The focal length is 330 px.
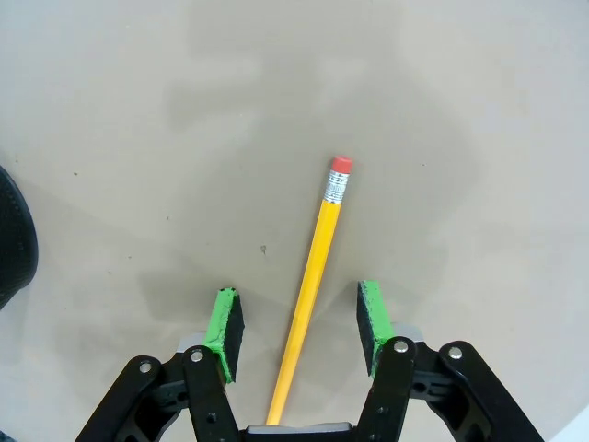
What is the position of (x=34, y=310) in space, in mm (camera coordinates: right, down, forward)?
(-150, 47, 146)

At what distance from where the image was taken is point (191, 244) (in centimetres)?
13.4

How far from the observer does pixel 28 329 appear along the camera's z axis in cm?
15.2

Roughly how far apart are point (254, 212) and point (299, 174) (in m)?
0.023

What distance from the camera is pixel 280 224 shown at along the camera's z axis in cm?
13.3

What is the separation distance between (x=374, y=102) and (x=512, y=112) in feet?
0.212

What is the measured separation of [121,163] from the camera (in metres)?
0.118

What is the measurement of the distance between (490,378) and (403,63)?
11.0 cm

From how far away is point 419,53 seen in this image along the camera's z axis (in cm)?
10.7

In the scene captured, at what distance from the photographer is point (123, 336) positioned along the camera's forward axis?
154 millimetres

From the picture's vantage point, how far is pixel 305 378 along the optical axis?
6.79 inches

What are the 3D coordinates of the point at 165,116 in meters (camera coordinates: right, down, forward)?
(-0.048, -0.041, 0.112)

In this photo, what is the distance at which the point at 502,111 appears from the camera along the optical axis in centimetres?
11.7

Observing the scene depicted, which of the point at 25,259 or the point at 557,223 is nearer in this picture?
the point at 25,259

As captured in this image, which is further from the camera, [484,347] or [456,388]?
[484,347]

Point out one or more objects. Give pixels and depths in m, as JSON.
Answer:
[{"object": "pencil", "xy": [316, 267], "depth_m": 0.138}]

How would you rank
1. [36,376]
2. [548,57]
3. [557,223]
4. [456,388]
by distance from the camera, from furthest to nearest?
[36,376] > [557,223] > [548,57] > [456,388]

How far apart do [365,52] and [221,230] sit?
0.088 meters
